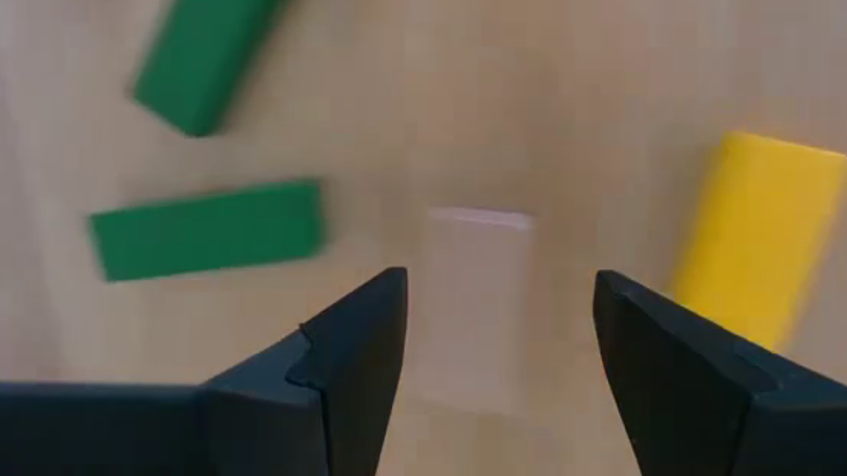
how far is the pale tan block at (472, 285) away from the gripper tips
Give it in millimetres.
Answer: Roughly 75 mm
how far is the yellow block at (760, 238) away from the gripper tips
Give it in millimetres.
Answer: Roughly 90 mm
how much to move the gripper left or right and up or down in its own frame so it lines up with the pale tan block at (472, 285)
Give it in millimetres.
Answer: Left: 5 mm, down: 36 mm
